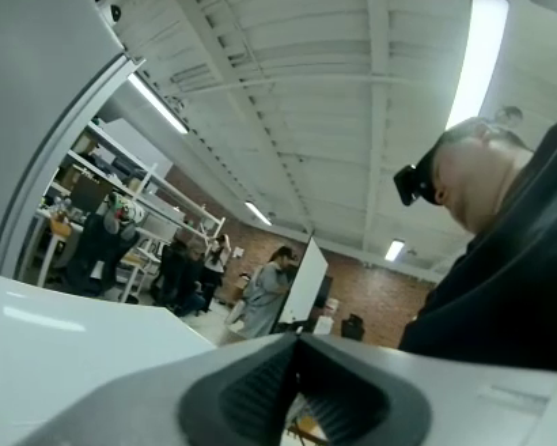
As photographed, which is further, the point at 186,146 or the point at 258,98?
the point at 186,146

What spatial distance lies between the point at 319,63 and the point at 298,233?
372.9 cm

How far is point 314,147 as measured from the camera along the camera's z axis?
8.317ft

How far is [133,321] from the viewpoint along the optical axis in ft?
0.897

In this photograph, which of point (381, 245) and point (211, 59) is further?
point (381, 245)

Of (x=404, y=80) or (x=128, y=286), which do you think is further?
(x=128, y=286)

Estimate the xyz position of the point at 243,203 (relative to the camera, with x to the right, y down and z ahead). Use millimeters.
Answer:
(-809, -464, 4759)

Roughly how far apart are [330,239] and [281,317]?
11.150 ft

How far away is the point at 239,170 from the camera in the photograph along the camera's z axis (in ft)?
13.151

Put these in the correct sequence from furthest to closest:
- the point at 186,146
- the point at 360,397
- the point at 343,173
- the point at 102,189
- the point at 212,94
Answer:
1. the point at 186,146
2. the point at 343,173
3. the point at 212,94
4. the point at 102,189
5. the point at 360,397

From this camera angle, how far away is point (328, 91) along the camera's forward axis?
1706mm

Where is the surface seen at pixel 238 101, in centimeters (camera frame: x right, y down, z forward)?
(-44.2, -132.9, 205.5)

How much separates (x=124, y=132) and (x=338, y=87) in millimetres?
4561

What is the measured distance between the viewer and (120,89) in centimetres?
219.6

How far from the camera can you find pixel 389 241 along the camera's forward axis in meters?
3.885

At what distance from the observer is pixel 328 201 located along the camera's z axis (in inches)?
145.94

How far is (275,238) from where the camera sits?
4824mm

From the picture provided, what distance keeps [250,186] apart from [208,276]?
2102 mm

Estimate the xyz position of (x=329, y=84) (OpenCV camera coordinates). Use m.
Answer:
(0.446, -1.248, 1.630)

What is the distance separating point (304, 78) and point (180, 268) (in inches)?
91.51

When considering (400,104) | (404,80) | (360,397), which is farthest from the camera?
(400,104)

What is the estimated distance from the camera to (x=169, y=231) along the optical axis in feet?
14.792

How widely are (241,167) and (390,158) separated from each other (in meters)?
2.690
